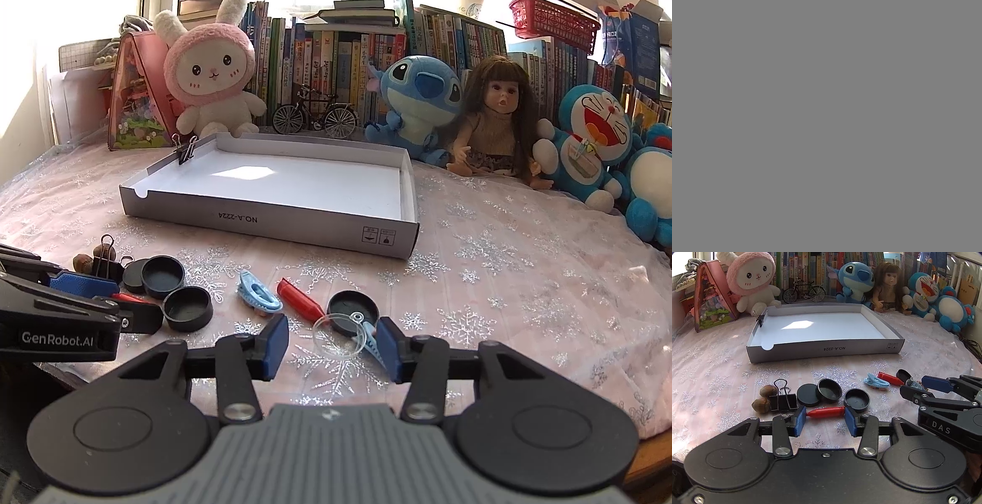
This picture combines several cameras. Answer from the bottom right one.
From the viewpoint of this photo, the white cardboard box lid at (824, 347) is 9.3 inches away.
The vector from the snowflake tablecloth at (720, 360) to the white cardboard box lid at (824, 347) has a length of 8.2 inches.
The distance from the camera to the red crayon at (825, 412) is 6.4 inches.
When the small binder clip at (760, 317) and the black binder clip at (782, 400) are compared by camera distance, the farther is the small binder clip.
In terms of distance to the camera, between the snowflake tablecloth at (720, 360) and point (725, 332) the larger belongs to point (725, 332).
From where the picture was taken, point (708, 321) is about 13.9 inches away.
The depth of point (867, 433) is 3.0 inches.
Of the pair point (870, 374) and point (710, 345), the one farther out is point (710, 345).
